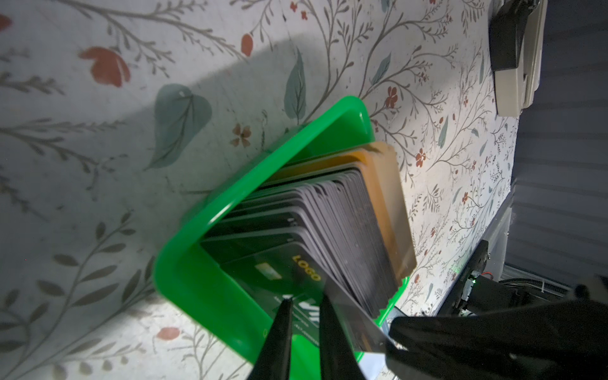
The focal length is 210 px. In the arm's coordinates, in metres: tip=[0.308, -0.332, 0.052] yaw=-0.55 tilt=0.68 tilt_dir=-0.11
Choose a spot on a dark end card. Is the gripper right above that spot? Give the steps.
Dark end card: at (288, 273)
Going straight down, the gripper lands at: (302, 313)
Offset right in the picture: about -0.007 m
Offset up in the picture: about 0.021 m
Picture right, in the arm's axes = (cos(yaw), sin(yaw)) = (cos(-0.55), sin(-0.55)) = (0.853, -0.523)
Picture up, in the arm's axes = (-sin(yaw), cos(yaw)) = (0.523, 0.853)
Move = offset right * picture right + offset up * picture up = -0.007 * (0.853, -0.523) + 0.021 * (0.523, 0.853) = (0.005, 0.022) m
Target = tip + move = (0.308, -0.332) + (0.005, 0.022) = (0.313, -0.310) m
Length of the move = sqrt(0.005^2 + 0.022^2) = 0.023 m
Lined up (within 0.02 m)? 0.023 >= 0.02, so no
